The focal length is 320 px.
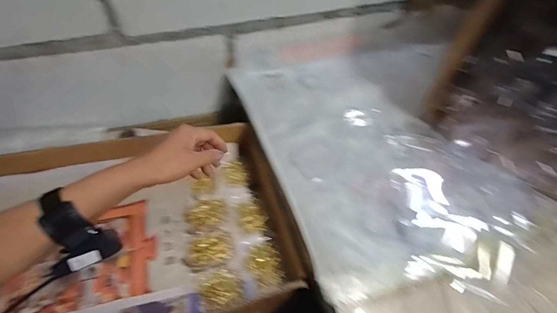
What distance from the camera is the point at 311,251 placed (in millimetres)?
441

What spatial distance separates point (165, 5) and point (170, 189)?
0.32 m

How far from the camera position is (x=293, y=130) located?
1.911ft

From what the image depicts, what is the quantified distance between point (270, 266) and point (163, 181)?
8.72 inches

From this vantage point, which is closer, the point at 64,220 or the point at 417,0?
the point at 64,220

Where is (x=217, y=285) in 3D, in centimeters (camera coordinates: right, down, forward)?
(-9.1, 19.0, 46.7)

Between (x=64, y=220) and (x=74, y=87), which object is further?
(x=74, y=87)

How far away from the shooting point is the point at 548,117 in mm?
531

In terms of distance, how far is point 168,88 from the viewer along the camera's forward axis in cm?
65.8

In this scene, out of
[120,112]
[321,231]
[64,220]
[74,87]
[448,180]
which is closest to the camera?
[64,220]

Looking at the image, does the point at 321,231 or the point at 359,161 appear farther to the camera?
the point at 359,161

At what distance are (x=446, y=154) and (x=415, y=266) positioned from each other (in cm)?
21.2

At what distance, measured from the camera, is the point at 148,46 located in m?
0.58

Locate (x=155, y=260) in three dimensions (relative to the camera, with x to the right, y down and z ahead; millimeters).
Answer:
(-192, 162, 489)

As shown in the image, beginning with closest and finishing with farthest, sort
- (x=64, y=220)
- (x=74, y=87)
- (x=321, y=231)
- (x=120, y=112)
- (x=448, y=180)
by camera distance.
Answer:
(x=64, y=220)
(x=321, y=231)
(x=448, y=180)
(x=74, y=87)
(x=120, y=112)

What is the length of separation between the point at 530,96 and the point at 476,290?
0.35 metres

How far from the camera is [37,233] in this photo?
0.32m

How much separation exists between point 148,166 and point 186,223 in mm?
207

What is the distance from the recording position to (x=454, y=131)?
557mm

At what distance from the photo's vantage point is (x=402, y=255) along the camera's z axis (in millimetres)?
434

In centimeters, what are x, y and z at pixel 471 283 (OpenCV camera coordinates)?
(24.3, 16.1, 40.8)

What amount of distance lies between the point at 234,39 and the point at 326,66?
8.23 inches

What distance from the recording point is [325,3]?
0.62 meters
